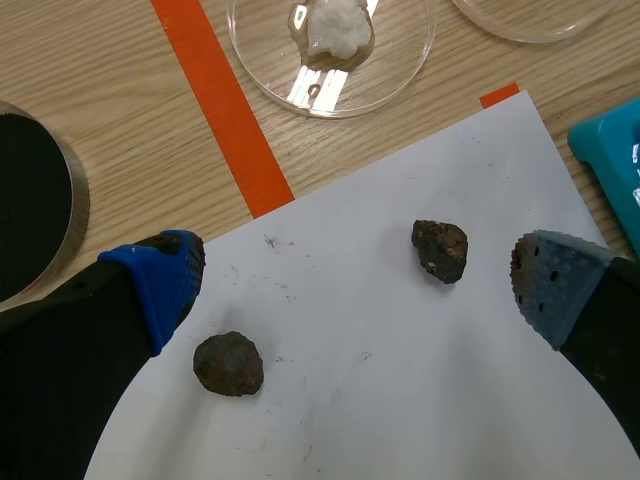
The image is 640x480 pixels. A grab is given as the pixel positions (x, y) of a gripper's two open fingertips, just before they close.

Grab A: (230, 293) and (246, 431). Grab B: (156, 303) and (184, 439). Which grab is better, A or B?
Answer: A

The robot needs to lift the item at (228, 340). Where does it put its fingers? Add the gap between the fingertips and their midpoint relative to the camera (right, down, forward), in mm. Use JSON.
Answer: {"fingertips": [[189, 319], [279, 405]], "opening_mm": 51, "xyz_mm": [-37, 48, 162]}

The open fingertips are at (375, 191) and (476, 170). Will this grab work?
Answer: No

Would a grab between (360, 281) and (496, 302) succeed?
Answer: No

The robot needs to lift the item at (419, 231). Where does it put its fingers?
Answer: [[386, 254], [481, 253]]

